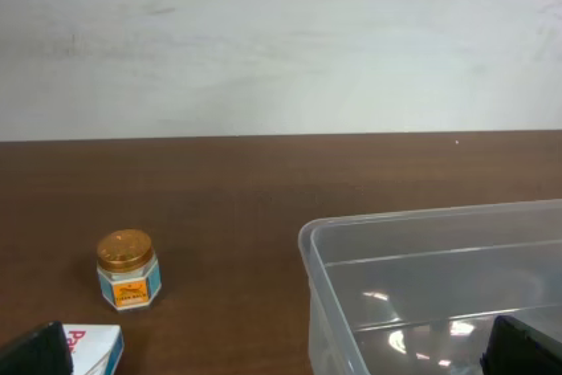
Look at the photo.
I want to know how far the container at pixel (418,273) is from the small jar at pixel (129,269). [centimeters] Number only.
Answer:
20.2
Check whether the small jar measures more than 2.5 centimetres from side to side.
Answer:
yes
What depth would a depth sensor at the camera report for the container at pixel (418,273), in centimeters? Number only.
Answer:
29.6
